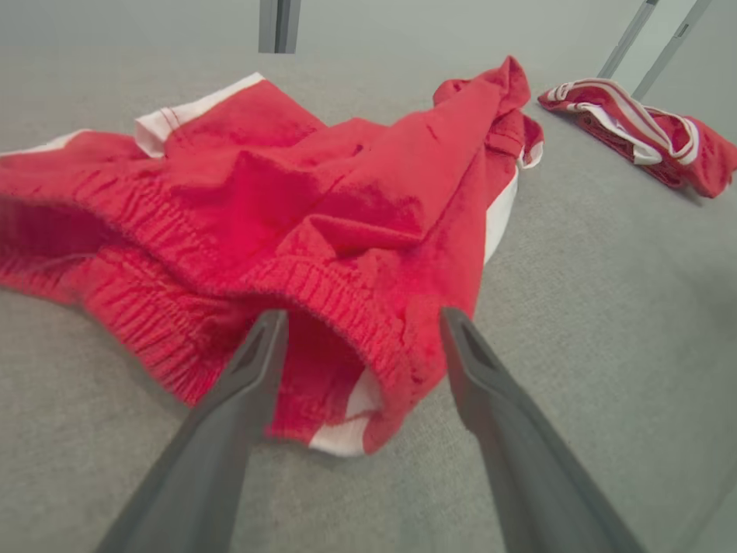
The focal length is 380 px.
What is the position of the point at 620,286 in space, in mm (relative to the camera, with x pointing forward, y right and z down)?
(243, 163, 7)

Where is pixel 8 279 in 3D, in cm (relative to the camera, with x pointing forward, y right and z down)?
(13.4, -13.2, 0.1)

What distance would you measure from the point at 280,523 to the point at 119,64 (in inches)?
12.80

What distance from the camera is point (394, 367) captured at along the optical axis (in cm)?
11.2

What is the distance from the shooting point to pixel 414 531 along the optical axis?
131 mm

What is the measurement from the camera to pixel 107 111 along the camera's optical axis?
229 millimetres

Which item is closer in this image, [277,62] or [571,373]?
[571,373]

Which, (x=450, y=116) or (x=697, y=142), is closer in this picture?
(x=450, y=116)

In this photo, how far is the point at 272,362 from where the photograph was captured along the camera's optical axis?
3.41 inches

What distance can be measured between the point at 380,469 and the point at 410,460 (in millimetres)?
13

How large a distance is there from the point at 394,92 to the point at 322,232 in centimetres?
26.3

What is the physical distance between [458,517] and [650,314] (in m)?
0.189

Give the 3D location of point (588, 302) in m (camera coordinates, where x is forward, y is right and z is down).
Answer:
(0.224, 0.130, 0.015)

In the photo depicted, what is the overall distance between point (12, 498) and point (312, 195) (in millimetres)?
134

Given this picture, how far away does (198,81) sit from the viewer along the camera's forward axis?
0.283 meters

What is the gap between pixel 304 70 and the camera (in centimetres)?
34.7

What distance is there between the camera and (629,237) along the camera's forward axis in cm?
28.4

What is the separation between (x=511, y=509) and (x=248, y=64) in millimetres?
373

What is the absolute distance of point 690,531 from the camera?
0.152 metres

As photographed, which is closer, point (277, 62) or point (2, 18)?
point (277, 62)

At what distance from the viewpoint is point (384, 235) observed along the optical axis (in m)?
0.154

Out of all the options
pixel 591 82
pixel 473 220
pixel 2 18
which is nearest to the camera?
pixel 473 220

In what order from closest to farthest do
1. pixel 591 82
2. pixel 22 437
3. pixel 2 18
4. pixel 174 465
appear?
pixel 174 465, pixel 22 437, pixel 591 82, pixel 2 18
